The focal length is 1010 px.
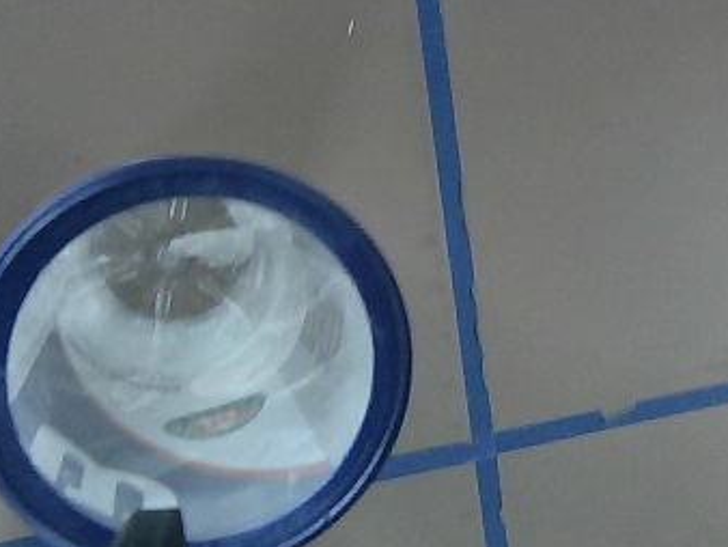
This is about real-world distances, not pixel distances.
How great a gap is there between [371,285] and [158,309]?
0.213m

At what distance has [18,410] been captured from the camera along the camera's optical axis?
0.606 ft

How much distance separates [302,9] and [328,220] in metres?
0.219

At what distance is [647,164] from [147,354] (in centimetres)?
21.9

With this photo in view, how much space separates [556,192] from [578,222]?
0.016 meters

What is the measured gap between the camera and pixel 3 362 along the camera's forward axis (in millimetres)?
181

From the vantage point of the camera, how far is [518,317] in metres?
0.418

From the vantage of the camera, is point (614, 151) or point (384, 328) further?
point (614, 151)

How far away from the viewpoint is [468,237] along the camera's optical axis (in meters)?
0.409

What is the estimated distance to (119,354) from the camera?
0.385m

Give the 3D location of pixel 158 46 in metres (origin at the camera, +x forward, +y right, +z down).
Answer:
(0.374, -0.075, -0.083)

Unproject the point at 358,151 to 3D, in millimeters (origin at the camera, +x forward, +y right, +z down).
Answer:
(395, -2, -48)

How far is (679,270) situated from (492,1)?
141mm

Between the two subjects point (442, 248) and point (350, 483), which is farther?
point (442, 248)

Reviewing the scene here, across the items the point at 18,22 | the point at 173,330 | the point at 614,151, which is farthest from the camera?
the point at 614,151

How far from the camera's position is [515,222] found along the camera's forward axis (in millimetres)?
412

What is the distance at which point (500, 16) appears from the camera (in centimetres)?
40.0

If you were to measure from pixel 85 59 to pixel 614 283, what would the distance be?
0.230 meters

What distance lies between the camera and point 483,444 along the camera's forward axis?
0.422 metres

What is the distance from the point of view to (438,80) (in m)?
0.398

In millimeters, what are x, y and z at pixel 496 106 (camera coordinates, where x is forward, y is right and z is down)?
(404, 53, -67)

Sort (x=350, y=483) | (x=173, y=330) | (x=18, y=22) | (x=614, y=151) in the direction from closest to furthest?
(x=350, y=483)
(x=18, y=22)
(x=173, y=330)
(x=614, y=151)

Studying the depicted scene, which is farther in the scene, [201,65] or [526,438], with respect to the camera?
[526,438]
